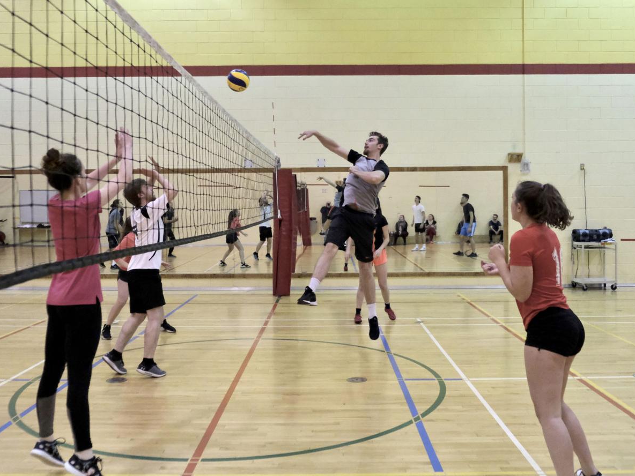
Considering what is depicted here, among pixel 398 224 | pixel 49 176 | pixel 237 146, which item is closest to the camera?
pixel 49 176

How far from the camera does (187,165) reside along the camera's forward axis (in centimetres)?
1080

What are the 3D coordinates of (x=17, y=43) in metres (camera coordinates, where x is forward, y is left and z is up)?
(11.20, 5.79, 3.77)

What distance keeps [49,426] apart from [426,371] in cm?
339

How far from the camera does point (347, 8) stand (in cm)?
1096

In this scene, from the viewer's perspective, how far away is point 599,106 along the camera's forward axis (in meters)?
11.0

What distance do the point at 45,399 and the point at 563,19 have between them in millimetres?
11092

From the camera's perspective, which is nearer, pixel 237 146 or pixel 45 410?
pixel 45 410

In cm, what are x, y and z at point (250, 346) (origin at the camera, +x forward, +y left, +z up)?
(665, 77, -124)

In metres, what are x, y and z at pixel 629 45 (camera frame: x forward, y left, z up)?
(11.02, -5.93, 3.65)

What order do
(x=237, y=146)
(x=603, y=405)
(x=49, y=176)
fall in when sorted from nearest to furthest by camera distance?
(x=49, y=176) < (x=603, y=405) < (x=237, y=146)

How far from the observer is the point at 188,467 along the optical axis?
11.2 feet

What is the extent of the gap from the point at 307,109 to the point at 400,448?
838 centimetres

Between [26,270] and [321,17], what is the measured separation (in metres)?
9.66

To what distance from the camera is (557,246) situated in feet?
9.11

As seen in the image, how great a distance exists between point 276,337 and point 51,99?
7.66 m

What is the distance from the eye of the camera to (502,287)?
1108cm

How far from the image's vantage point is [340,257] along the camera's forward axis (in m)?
13.6

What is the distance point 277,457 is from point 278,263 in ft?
21.6

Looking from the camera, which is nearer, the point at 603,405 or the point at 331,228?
the point at 603,405

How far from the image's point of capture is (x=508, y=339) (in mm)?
6901

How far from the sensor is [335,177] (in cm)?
1187
